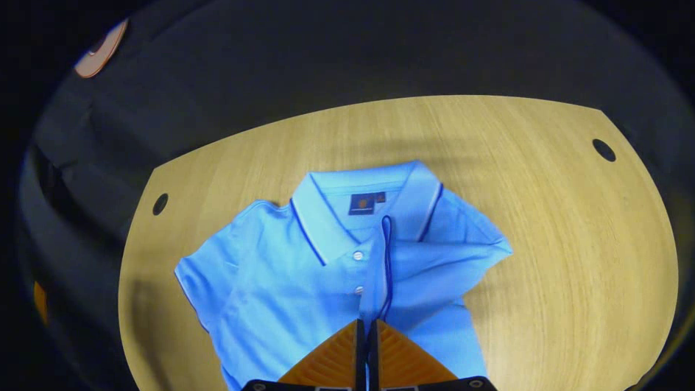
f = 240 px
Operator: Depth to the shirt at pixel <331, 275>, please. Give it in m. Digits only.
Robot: 0.226
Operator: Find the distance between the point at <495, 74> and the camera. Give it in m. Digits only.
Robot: 0.284
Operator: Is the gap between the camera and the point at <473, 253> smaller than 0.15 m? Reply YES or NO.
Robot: NO
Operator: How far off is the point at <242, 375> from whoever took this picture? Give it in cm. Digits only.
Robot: 16.7
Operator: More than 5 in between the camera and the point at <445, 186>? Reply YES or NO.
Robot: YES
